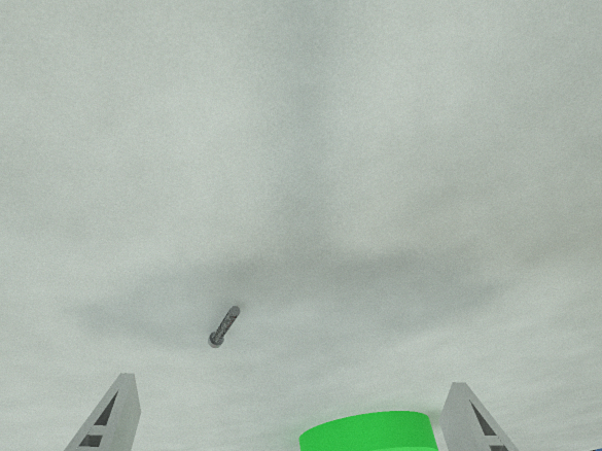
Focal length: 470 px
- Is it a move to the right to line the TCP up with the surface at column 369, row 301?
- yes
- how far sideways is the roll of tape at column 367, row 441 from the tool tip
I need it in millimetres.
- right: 58 millimeters
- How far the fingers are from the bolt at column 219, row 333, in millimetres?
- 53 millimeters
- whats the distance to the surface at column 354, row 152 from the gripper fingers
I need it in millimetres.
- 74 millimeters
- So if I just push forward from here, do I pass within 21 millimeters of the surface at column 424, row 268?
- no
